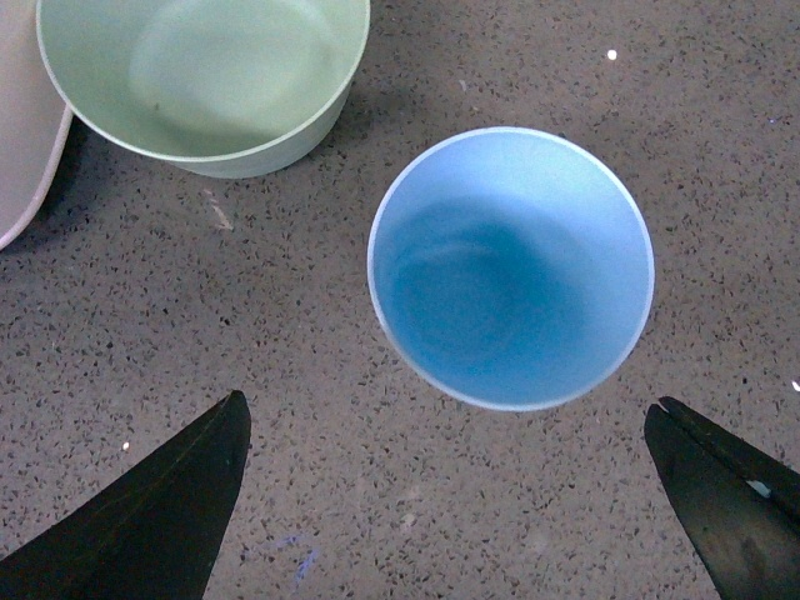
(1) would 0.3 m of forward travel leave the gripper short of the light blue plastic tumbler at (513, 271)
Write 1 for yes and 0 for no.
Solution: 0
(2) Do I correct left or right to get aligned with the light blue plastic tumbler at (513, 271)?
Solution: right
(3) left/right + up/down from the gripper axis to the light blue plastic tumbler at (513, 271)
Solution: right 0.040 m; down 0.024 m
